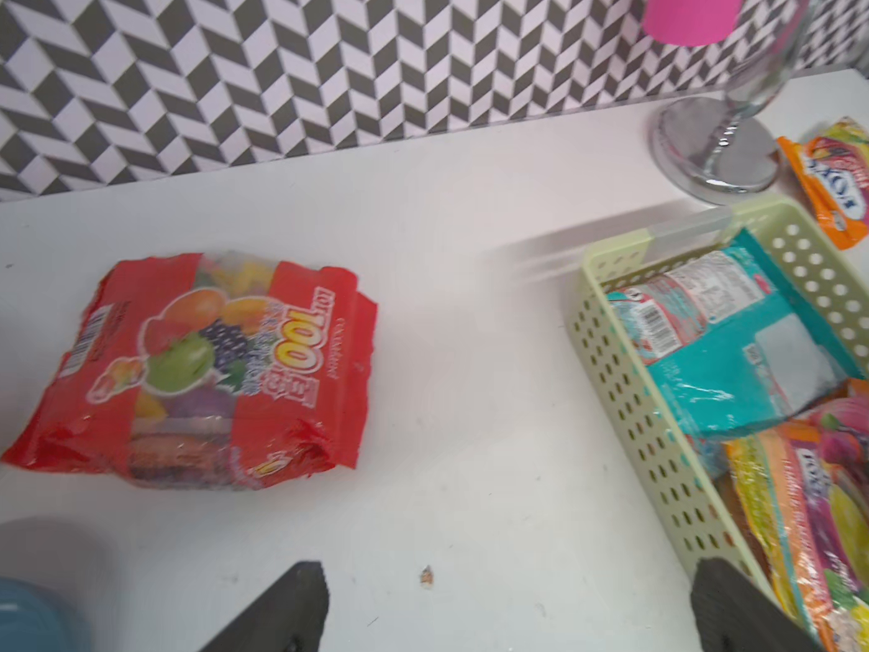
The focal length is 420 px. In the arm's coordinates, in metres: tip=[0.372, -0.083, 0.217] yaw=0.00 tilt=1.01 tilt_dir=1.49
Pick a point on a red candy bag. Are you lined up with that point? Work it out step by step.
Red candy bag: pixel (207, 388)
Spot straight below the gripper: (447, 583)
Error right in the image ≈ -0.151 m
Error up in the image ≈ 0.093 m
Image right, in the arm's axes = (cos(yaw), sin(yaw)) = (cos(0.00), sin(0.00)) = (1.000, 0.000)
Image up, in the arm's axes = (-sin(yaw), cos(yaw)) = (0.000, 1.000)
Move = error right × image right + error up × image up = -0.151 × (1.000, 0.000) + 0.093 × (0.000, 1.000) = (-0.151, 0.093) m
Target = tip + move = (0.372, -0.083) + (-0.151, 0.093) = (0.221, 0.010) m
Length of the move = √((-0.151)² + 0.093²) = 0.177 m
Lined up (within 0.02 m)? 0.177 ≥ 0.02, so no
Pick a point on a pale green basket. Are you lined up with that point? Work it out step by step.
Pale green basket: pixel (622, 261)
Spot straight below the gripper: (447, 583)
Error right in the image ≈ 0.124 m
Error up in the image ≈ 0.203 m
Image right, in the arm's axes = (cos(yaw), sin(yaw)) = (cos(0.00), sin(0.00)) = (1.000, 0.000)
Image up, in the arm's axes = (-sin(yaw), cos(yaw)) = (0.000, 1.000)
Move = error right × image right + error up × image up = 0.124 × (1.000, 0.000) + 0.203 × (0.000, 1.000) = (0.124, 0.203) m
Target = tip + move = (0.372, -0.083) + (0.124, 0.203) = (0.496, 0.120) m
Length of the move = √(0.124² + 0.203²) = 0.238 m
Lined up (within 0.02 m)? 0.238 ≥ 0.02, so no
